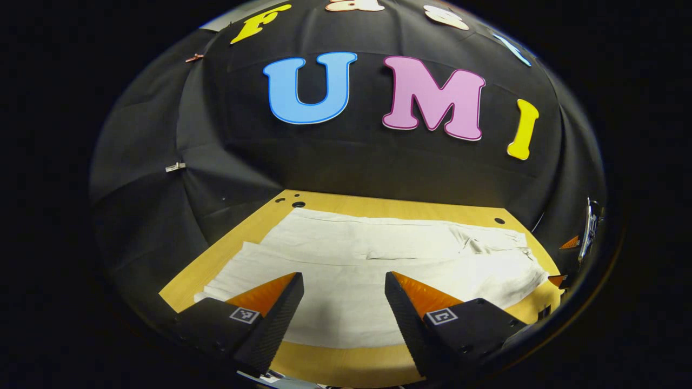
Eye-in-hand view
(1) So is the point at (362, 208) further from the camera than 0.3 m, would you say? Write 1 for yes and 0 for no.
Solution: 1
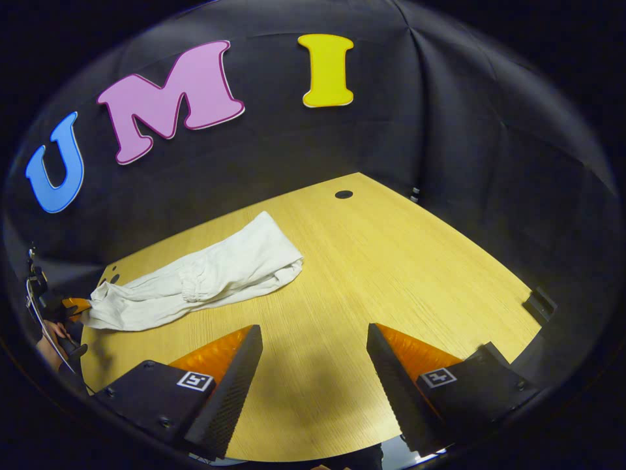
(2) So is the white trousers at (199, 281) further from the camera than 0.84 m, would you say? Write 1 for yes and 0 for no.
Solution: 0
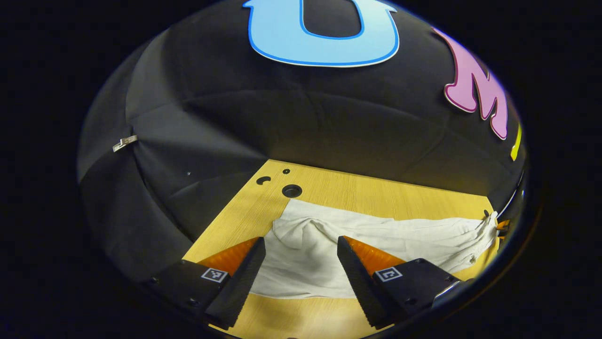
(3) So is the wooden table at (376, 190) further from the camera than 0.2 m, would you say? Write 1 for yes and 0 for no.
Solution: 1
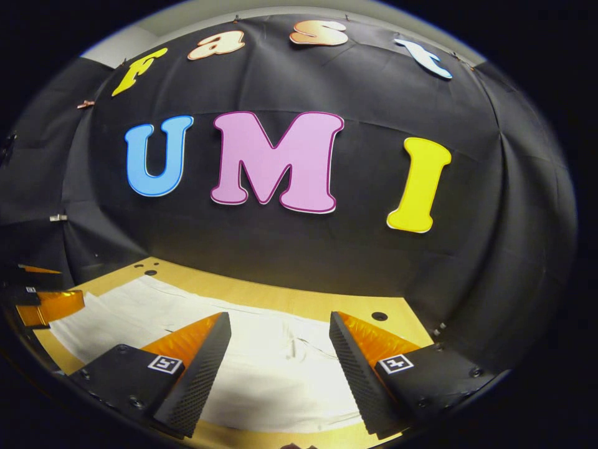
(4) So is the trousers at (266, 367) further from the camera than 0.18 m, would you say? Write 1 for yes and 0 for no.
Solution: 1
